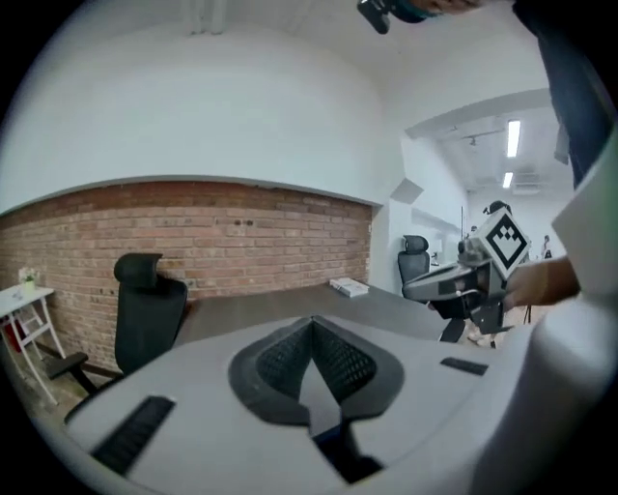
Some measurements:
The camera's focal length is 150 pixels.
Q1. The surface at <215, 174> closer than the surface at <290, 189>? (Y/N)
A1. Y.

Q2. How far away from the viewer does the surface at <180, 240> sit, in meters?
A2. Approx. 0.636 m.

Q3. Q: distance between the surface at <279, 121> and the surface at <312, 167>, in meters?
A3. Approx. 0.341 m.

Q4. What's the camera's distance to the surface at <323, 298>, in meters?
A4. Approx. 0.835 m.

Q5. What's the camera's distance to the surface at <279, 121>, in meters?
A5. Approx. 0.678 m.

